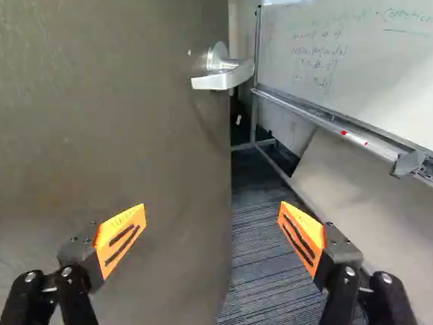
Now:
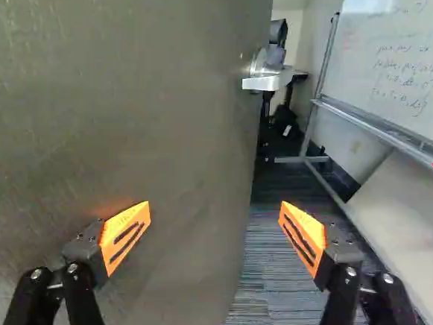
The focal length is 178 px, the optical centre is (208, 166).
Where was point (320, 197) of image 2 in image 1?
[271, 176]
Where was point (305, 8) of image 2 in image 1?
[236, 2]
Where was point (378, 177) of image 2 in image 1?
[310, 150]
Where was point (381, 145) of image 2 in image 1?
[308, 123]
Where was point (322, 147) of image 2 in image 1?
[269, 131]
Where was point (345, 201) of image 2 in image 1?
[290, 176]
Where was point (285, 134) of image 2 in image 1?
[237, 123]
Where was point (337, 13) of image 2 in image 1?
[259, 6]
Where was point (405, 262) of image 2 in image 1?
[339, 217]
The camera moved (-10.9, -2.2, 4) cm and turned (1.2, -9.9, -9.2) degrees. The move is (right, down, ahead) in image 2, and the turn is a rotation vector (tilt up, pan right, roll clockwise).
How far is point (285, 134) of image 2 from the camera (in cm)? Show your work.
Same point in image 1: (237, 123)
Lens distortion: small
With the camera's turn undone = (237, 123) rotated by (-1.2, 9.9, 9.2) degrees = (276, 133)
Shift in x = 276 - 285 = -9 px, too small to triangulate
Depth by eye ~ 236.9 cm
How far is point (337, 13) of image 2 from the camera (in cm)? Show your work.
Same point in image 1: (259, 6)
Lens distortion: too large to triangulate
Depth by eye ~ 116.3 cm
